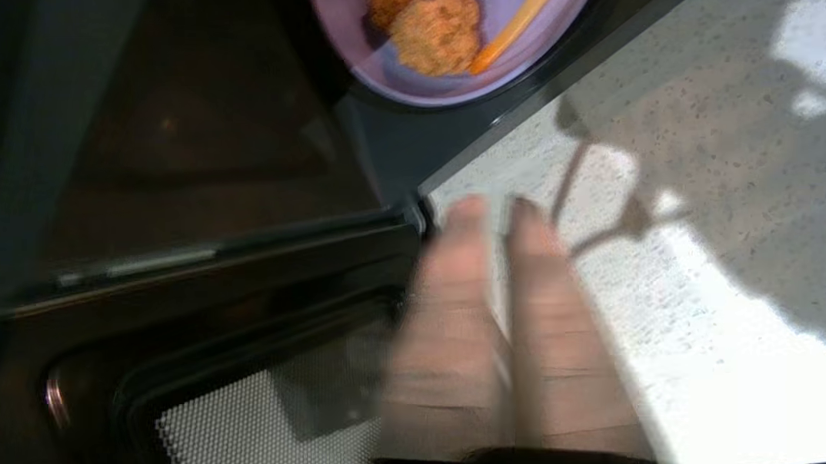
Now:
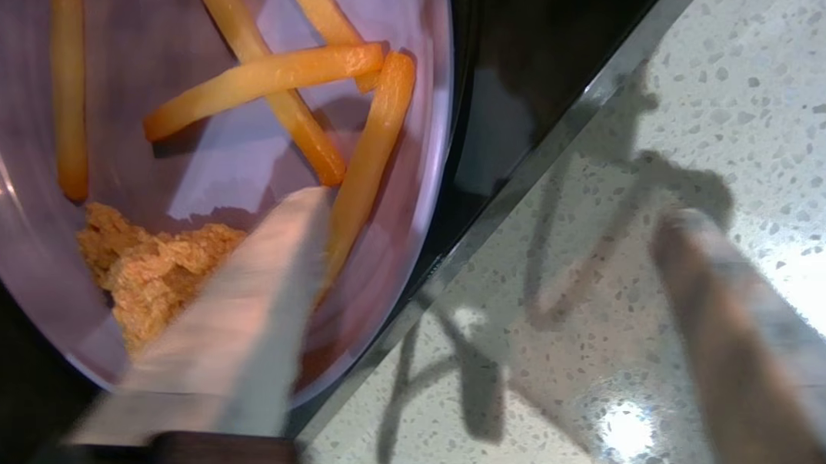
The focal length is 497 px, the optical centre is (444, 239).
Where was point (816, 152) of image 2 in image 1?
[824, 25]
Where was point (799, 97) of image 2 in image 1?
out of view
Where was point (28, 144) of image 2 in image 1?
out of view
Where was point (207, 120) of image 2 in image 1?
out of view
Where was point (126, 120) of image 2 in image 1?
out of view
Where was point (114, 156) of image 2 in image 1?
out of view
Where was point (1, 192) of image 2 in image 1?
out of view
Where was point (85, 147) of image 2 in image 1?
out of view
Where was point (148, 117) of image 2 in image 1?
out of view
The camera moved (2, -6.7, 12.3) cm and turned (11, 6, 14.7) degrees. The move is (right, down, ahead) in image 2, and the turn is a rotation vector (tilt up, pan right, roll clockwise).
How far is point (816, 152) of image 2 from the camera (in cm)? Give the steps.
Same point in image 1: (824, 25)
Lens distortion: small
With the camera's turn undone = (824, 25) rotated by (-11, -6, -14.7) degrees = (680, 69)
Parallax in x = 680 − 816 = -136 px
Pixels from centre = 680 − 444 = 236 px
Depth = (focal length × move right − pixels from centre × move ahead) / parallax = (497 × 2 − 236 × 12.3) / (-136) = (994 − 2902.8) / (-136) = -1908.8 / (-136) = 14.0 cm
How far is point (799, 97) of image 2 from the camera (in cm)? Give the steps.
Same point in image 1: out of view, so can't triangulate
Depth ≈ 14.1 cm
